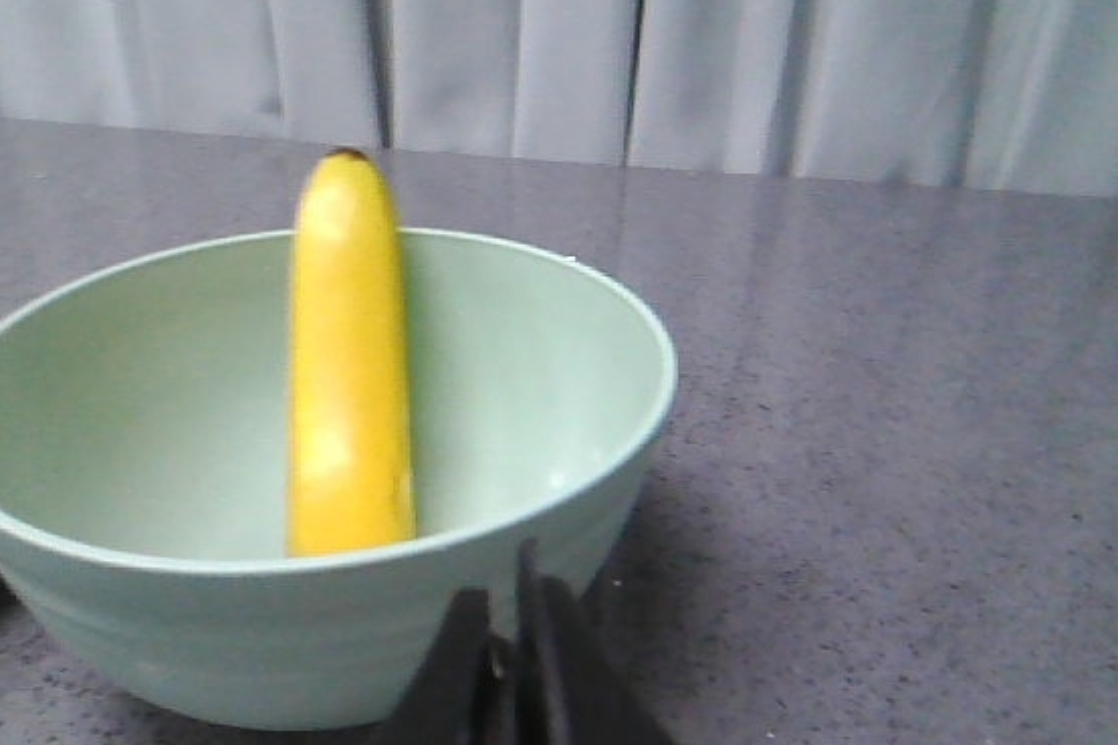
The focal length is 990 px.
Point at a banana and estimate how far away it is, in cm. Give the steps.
Position in the image: (348, 382)
Opposite edges: (291, 352), (404, 352)
Span in the image = 404 - 291 = 113 px
Physical span ≈ 3.7 cm
Depth = focal length · physical span / span in the image = 990 · 3.7 / 113 = 32.4 cm
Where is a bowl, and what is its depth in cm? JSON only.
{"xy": [109, 443], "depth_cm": 32.7}
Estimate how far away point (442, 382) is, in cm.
36.8
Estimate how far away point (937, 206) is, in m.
0.69
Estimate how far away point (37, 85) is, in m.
0.87
